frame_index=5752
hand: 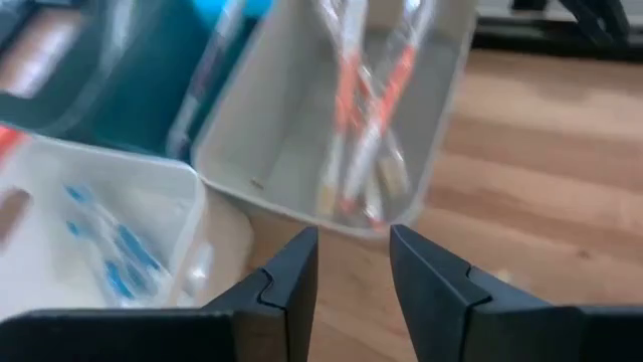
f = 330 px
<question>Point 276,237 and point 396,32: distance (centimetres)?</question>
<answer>17.1</answer>
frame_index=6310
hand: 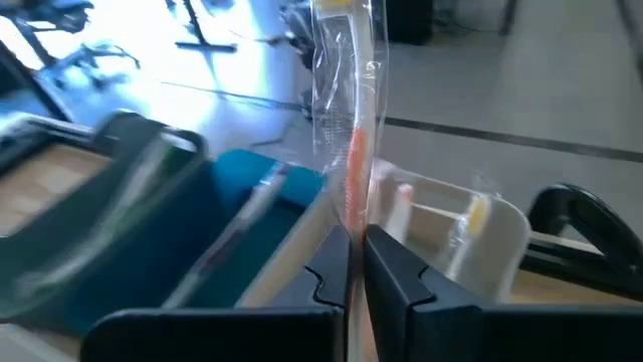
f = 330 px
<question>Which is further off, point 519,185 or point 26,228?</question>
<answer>point 519,185</answer>
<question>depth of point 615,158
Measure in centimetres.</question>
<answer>143.4</answer>
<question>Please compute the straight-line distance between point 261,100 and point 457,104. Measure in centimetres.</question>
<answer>122.9</answer>
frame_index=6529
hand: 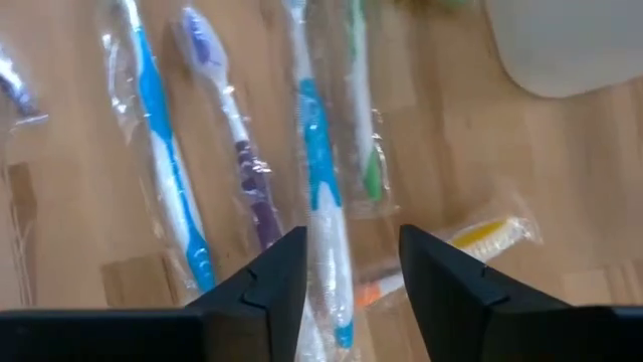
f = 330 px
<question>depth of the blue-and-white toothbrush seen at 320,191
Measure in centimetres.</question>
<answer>14.3</answer>
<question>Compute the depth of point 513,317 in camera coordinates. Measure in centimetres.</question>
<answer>5.2</answer>
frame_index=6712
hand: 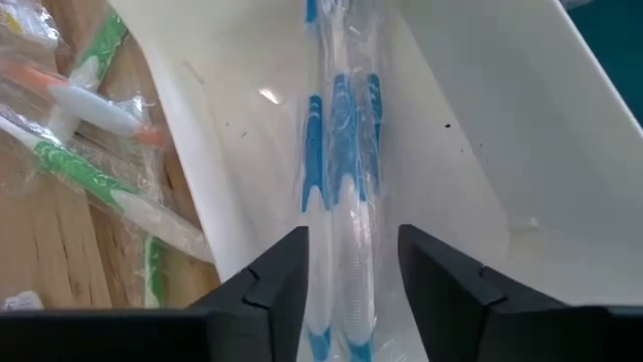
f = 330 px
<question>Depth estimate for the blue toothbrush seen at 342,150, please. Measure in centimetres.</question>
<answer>14.0</answer>
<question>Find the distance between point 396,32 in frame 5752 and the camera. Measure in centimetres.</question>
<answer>21.9</answer>
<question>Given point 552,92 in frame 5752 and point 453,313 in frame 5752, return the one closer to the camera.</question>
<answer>point 453,313 in frame 5752</answer>
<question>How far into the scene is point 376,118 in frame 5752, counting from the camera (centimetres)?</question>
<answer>21.7</answer>
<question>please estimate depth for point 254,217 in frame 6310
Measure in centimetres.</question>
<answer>28.0</answer>
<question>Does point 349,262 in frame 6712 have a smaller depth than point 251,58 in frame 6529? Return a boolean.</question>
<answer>true</answer>
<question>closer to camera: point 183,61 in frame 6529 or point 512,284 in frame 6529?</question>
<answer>point 512,284 in frame 6529</answer>
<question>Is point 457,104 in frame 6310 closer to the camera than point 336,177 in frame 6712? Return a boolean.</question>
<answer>false</answer>
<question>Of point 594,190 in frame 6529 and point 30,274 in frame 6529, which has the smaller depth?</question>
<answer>point 594,190 in frame 6529</answer>
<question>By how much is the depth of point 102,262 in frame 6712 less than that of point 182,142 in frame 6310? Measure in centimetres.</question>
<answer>17.3</answer>
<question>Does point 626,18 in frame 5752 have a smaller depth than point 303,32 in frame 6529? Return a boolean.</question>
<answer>false</answer>
